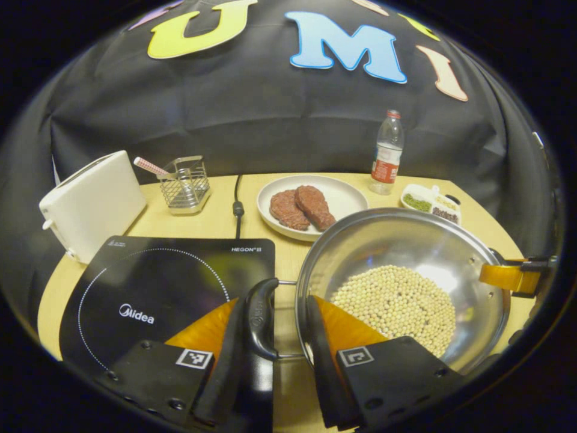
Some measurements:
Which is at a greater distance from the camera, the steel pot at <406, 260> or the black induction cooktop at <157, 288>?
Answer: Probably the steel pot.
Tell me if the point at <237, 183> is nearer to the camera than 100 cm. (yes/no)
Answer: yes
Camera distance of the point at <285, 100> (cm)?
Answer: Estimated at 41.5 cm.
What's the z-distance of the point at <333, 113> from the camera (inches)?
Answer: 17.4 in, roughly.
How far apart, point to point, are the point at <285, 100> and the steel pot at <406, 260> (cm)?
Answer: Straight line: 48.3 cm.
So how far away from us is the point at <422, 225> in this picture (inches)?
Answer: Roughly 9.2 in from the viewpoint.
